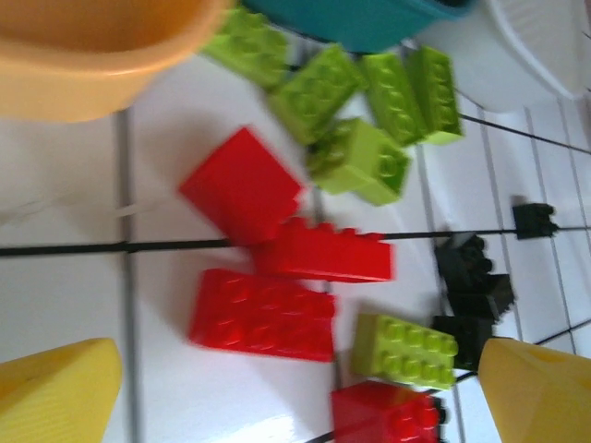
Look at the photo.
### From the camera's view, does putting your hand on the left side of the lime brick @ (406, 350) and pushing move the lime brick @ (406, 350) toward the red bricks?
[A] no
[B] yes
[A]

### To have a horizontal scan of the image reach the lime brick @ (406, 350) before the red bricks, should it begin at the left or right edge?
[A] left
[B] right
[B]

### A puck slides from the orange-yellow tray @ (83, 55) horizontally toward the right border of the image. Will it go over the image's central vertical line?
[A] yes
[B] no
[A]

